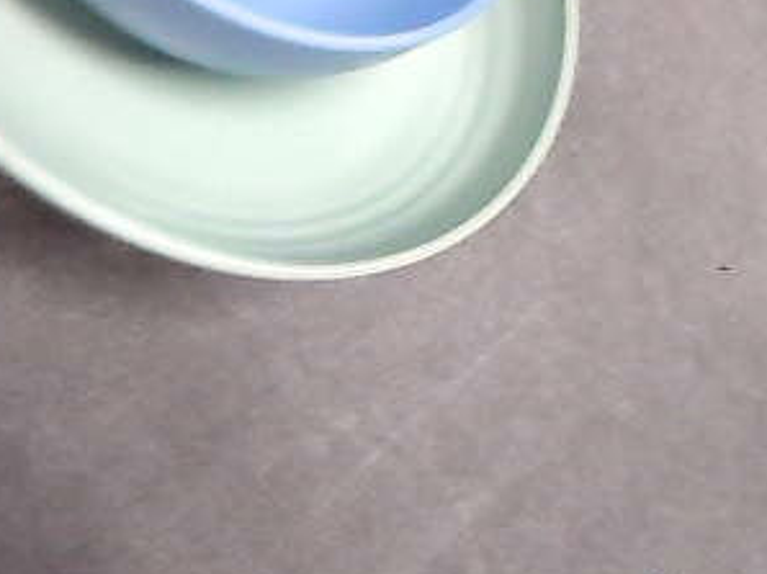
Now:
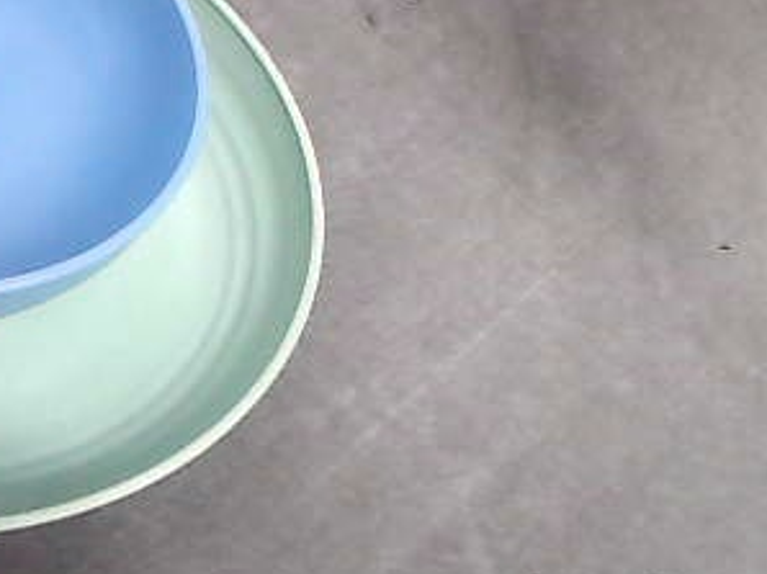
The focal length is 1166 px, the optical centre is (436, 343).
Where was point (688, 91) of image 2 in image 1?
[686, 113]
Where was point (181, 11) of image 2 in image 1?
moved
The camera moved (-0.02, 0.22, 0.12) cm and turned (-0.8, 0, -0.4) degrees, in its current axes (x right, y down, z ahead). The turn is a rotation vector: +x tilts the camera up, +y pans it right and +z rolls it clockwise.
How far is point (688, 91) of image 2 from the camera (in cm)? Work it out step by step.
Same point in image 1: (686, 113)
Lens distortion: small
Without the rotation = (686, 113) rotated by (0.8, 0, 0.4) degrees = (688, 98)
Disparity in y = 98 − 91 = 7 px, too small to triangulate
Depth ≈ 46.8 cm
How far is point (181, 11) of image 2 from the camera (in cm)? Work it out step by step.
Same point in image 1: it moved, so can't triangulate
Depth ≈ 30.2 cm
